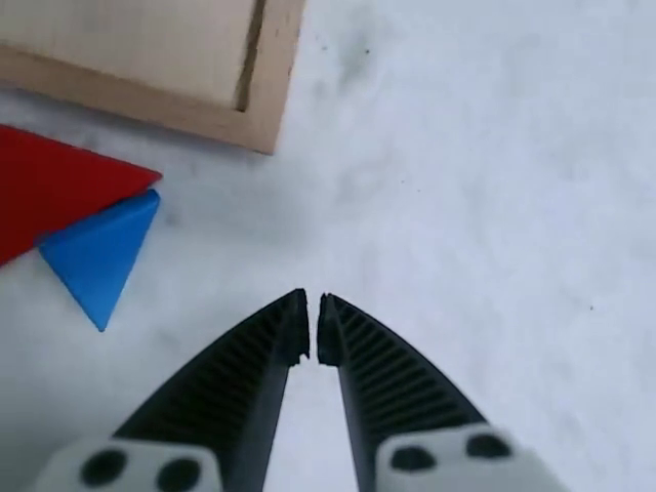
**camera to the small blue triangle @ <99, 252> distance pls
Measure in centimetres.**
Its depth is about 13.3 cm.

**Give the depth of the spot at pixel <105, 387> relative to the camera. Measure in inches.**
Maybe 6.0 in.

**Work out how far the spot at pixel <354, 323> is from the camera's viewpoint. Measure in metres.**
That's 0.116 m.

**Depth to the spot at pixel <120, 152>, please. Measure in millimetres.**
135 mm, roughly.

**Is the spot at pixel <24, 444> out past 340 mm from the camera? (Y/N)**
N

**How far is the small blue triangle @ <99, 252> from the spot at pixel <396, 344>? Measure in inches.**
approx 3.5 in

